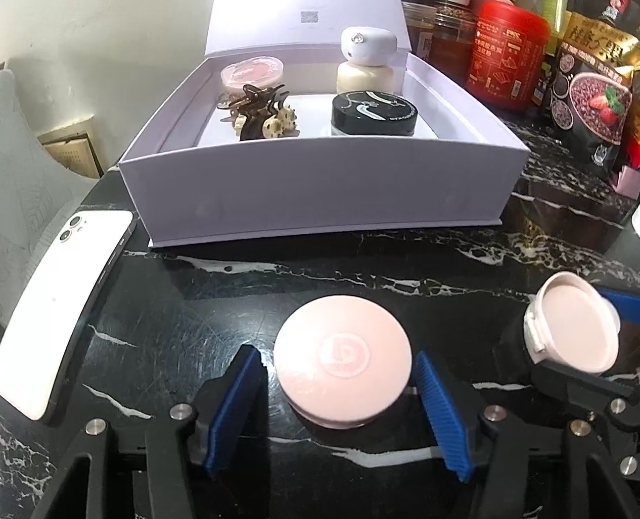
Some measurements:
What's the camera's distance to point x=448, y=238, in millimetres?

About 175 millimetres.

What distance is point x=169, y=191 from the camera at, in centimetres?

About 14.1 centimetres.

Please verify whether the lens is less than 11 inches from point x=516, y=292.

Yep.

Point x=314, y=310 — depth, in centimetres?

About 11.8 centimetres.

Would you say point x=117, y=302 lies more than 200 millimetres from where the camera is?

Nope.

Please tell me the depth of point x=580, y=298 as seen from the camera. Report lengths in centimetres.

About 12.3 centimetres.

